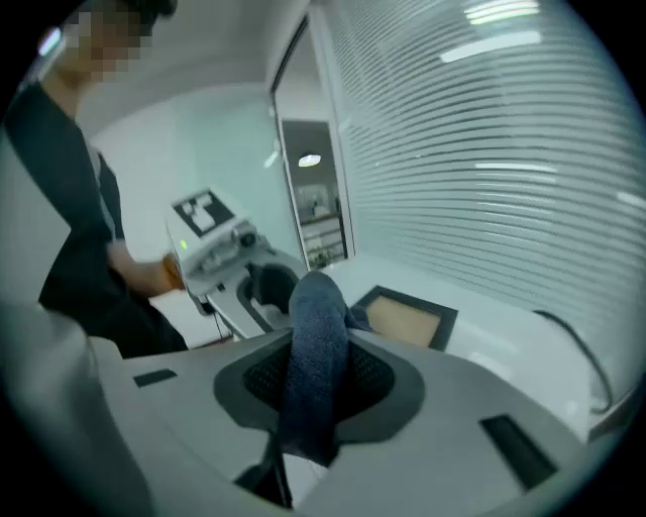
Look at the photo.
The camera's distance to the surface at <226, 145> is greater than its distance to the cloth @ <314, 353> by 39 inches.
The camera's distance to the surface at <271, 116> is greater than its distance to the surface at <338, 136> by 24 inches.
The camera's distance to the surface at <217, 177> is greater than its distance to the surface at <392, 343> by 40 inches.
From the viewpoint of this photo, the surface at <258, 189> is 51 inches away.
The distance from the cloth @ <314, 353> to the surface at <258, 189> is 59 inches.
